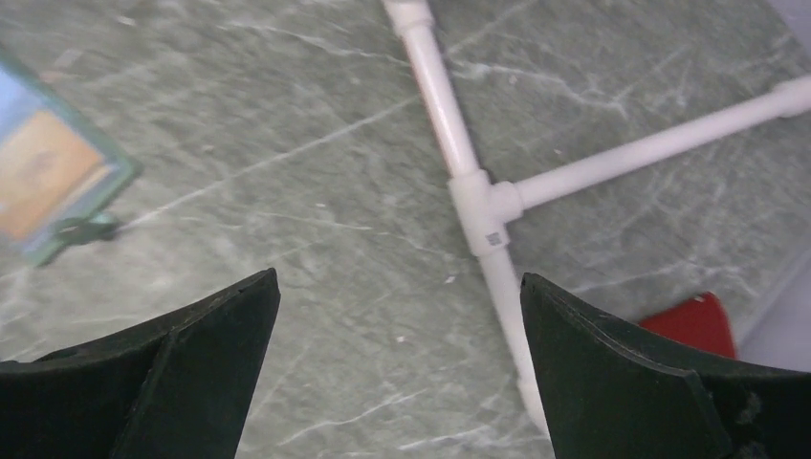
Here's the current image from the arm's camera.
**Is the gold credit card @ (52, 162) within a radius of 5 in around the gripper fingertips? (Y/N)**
N.

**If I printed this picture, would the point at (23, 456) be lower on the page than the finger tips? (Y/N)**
Y.

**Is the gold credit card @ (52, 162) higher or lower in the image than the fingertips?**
Higher.

